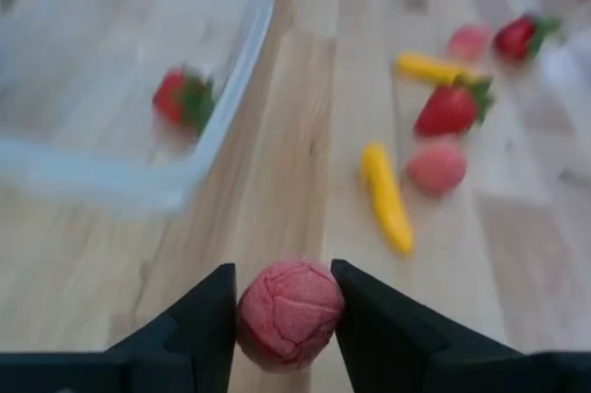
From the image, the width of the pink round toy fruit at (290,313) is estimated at 29 millimeters.
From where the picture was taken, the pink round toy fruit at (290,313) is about 84 millimeters away.
